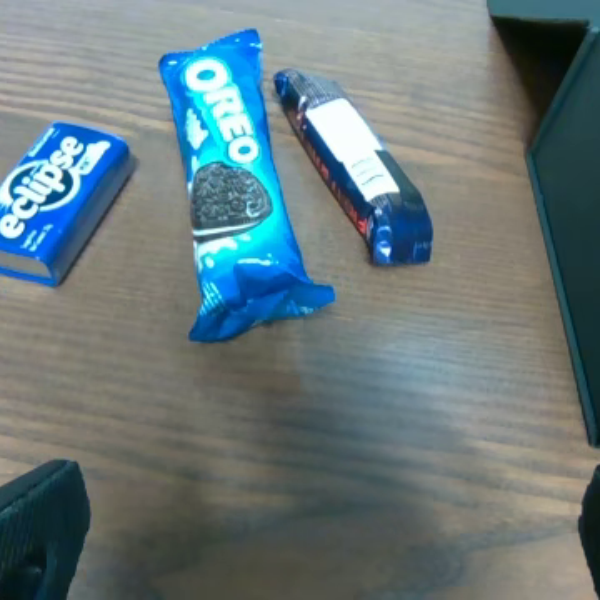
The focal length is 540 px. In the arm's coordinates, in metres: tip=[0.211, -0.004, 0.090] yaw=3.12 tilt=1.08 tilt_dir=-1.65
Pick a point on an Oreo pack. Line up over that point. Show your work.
Oreo pack: at (257, 289)
Going straight down, the gripper lands at: (288, 583)
Error right in the picture ≈ -0.019 m
Error up in the picture ≈ 0.095 m
Picture right, in the arm's axes = (cos(yaw), sin(yaw)) = (cos(3.12), sin(3.12)) = (-1.000, 0.022)
Picture up, in the arm's axes = (-sin(yaw), cos(yaw)) = (-0.022, -1.000)
Move = error right * picture right + error up * picture up = -0.019 * (-1.000, 0.022) + 0.095 * (-0.022, -1.000) = (0.017, -0.095) m
New position = tip + move = (0.211, -0.004) + (0.017, -0.095) = (0.228, -0.099) m
Length of the move = sqrt(0.017^2 + (-0.095)^2) = 0.097 m
Lined up before moving (within 0.02 m)? 0.097 >= 0.02, so no
